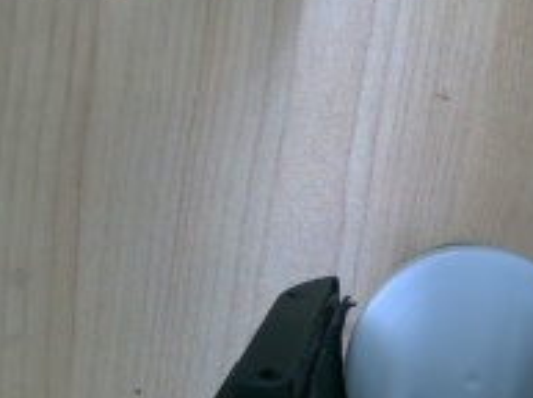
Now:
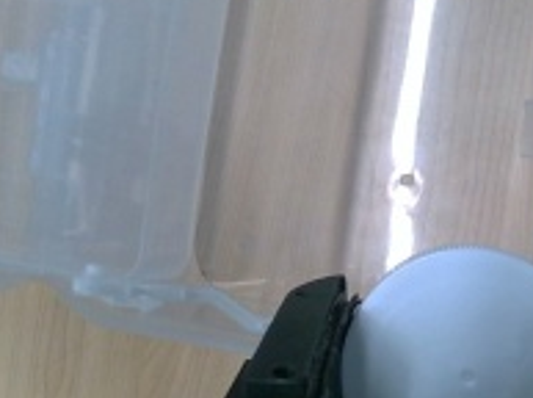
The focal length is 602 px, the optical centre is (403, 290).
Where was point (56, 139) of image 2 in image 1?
out of view
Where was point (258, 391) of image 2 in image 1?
on the gripper
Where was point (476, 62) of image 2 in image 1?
out of view
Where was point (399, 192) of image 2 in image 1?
out of view
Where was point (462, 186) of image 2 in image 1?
out of view
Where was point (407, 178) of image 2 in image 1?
out of view
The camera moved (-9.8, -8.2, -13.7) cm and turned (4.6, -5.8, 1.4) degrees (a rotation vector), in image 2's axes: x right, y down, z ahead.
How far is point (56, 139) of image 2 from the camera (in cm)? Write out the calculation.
Match in image 1: out of view, so can't triangulate
Estimated depth ≈ 32.5 cm
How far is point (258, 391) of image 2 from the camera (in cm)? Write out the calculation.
Match in image 1: it moves with the camera, so can't triangulate
Estimated depth ≈ 7.4 cm
